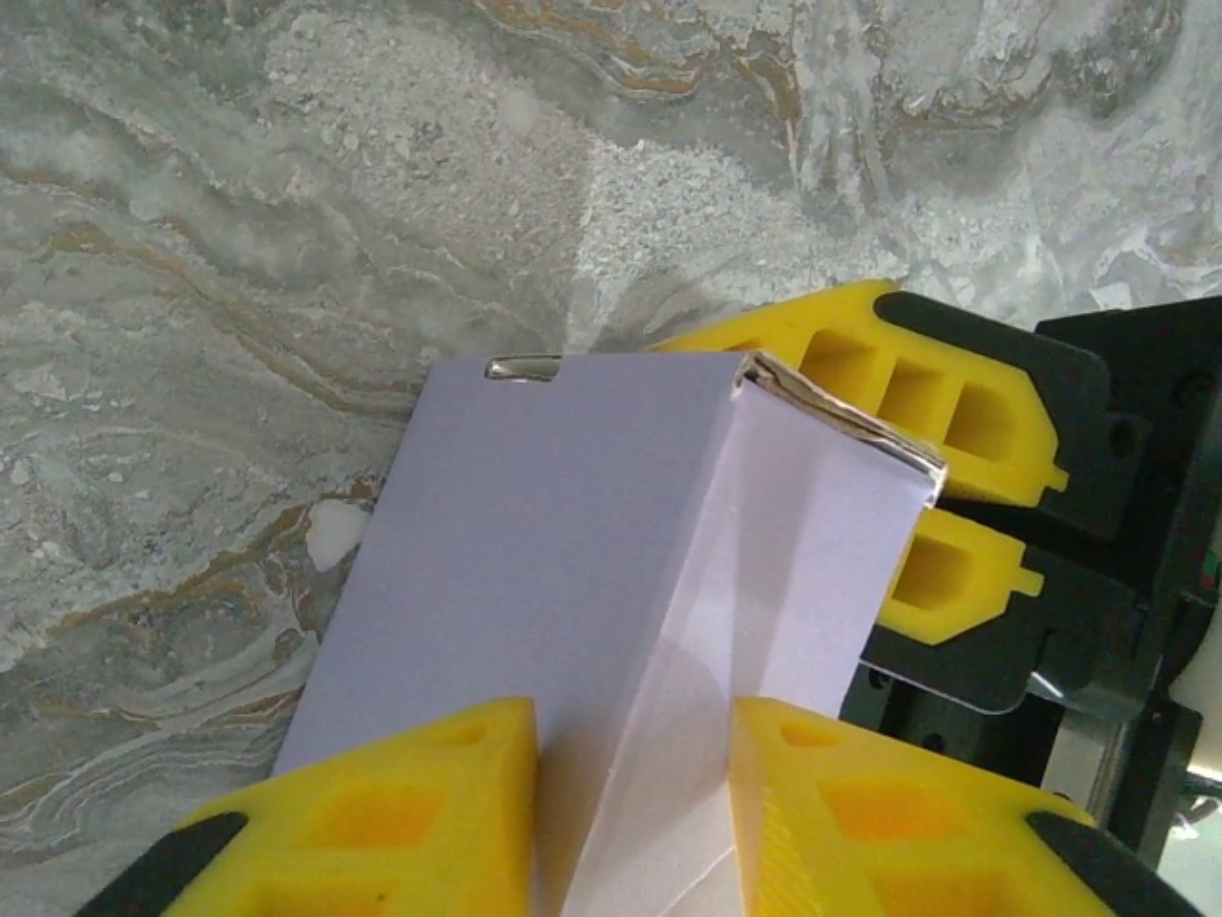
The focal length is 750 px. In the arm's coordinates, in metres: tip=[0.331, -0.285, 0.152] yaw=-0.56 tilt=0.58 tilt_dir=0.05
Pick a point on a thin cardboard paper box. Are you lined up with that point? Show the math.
Thin cardboard paper box: at (625, 539)
Spot straight below the gripper: (630, 741)
Offset right in the picture: about 0.003 m
Offset up in the picture: about 0.024 m
Picture right, in the arm's axes = (cos(yaw), sin(yaw)) = (cos(-0.56), sin(-0.56)) = (0.847, -0.531)
Picture up, in the arm's axes = (-sin(yaw), cos(yaw)) = (0.531, 0.847)
Move = offset right * picture right + offset up * picture up = 0.003 * (0.847, -0.531) + 0.024 * (0.531, 0.847) = (0.015, 0.019) m
Target = tip + move = (0.331, -0.285) + (0.015, 0.019) = (0.346, -0.266) m
Length of the move = sqrt(0.015^2 + 0.019^2) = 0.024 m
Lined up (within 0.02 m)? 0.024 >= 0.02, so no
